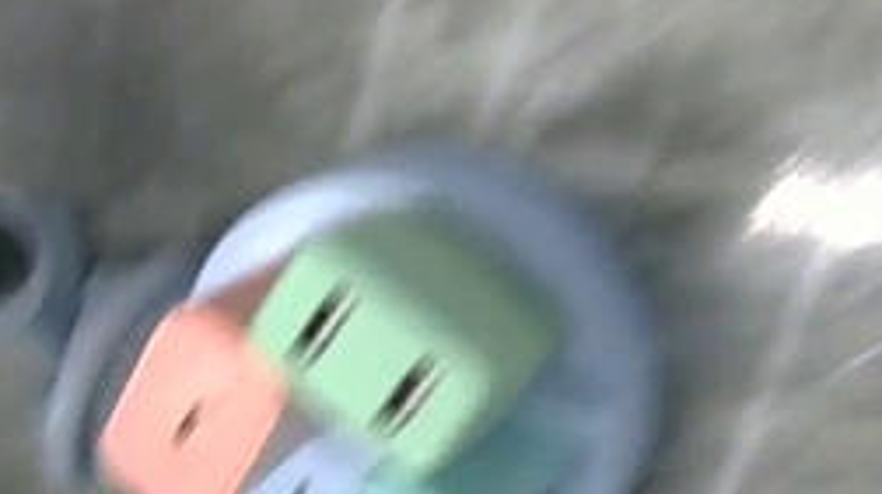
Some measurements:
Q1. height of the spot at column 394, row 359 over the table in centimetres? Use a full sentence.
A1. Relative to the table, the height of the spot at column 394, row 359 is 7.7 cm.

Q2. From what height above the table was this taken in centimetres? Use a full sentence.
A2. The lens's height over the table is 25.0 cm.

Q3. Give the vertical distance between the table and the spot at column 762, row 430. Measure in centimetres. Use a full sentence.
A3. Relative to the table, the height of the spot at column 762, row 430 is 0.0 cm.

